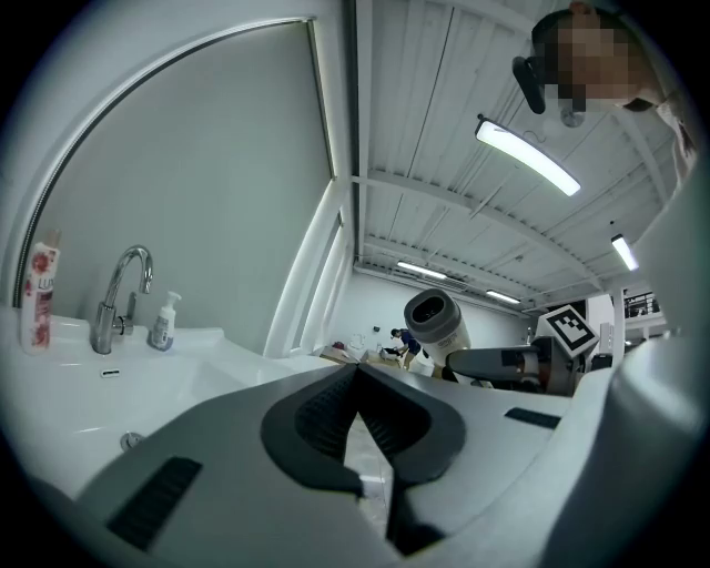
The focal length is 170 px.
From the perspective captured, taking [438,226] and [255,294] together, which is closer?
[255,294]

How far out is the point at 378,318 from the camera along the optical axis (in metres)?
4.097

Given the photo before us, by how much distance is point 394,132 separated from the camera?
1329 millimetres

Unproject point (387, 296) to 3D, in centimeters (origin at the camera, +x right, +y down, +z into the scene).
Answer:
(87.6, 28.6, 423.0)

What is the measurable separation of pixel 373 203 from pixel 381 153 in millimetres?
879

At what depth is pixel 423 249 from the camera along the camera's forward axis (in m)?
3.251

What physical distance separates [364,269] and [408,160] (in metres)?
2.827

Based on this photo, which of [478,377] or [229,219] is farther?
[229,219]

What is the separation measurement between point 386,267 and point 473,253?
2044 mm

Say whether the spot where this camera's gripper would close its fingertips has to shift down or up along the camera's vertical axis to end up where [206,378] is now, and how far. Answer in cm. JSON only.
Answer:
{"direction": "down", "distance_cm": 20.1}

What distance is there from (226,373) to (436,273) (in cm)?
366.6

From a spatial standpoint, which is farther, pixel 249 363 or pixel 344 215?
pixel 344 215

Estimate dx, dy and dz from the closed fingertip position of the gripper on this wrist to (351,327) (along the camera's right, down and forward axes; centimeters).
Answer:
(-6.5, 98.6, 393.9)

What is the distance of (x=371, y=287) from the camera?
4287 millimetres

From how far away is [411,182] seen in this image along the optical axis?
5.926 feet

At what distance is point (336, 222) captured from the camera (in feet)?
8.046

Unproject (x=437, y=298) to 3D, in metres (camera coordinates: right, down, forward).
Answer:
(0.099, 0.016, 0.185)

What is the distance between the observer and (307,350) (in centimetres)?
217.7

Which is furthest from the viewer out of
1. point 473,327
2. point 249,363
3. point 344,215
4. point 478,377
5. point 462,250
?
point 473,327

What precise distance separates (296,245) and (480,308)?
487.4 centimetres

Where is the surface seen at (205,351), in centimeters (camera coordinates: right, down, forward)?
(-53.9, 24.0, 47.4)

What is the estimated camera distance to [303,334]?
2.202 m

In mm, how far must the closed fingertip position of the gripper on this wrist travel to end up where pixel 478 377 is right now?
142

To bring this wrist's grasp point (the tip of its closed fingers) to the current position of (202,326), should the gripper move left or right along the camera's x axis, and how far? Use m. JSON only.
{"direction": "left", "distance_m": 0.744}

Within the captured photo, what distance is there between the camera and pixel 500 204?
161.2 cm

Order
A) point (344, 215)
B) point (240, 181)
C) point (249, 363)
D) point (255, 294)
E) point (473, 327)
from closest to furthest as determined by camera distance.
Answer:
point (249, 363) → point (240, 181) → point (255, 294) → point (344, 215) → point (473, 327)

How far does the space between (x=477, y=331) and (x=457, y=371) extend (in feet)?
16.518
